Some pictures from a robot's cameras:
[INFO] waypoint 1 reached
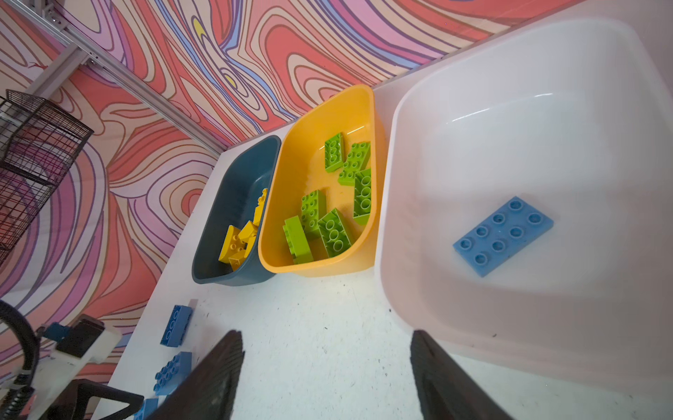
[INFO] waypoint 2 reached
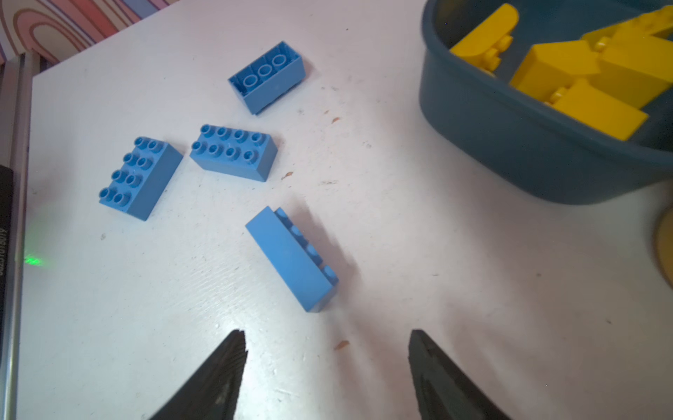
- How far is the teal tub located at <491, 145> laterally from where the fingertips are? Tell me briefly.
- Looks like 10.6 centimeters right.
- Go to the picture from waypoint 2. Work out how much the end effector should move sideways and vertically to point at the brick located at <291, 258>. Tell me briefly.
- About 1.7 centimeters left and 0.2 centimeters up.
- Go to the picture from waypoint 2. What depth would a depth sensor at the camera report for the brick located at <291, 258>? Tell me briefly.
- About 13.7 centimeters from the camera.
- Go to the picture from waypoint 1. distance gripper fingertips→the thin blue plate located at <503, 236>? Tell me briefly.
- Estimated at 18.1 centimeters.
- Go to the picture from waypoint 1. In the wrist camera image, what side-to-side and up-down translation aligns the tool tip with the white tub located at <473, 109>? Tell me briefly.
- 17.0 centimeters right and 6.4 centimeters up in the tool frame.
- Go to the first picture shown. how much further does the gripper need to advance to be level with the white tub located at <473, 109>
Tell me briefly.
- 21.5 centimeters in the pointing direction.
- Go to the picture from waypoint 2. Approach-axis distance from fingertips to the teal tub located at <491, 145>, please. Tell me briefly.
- It's 8.3 centimeters.
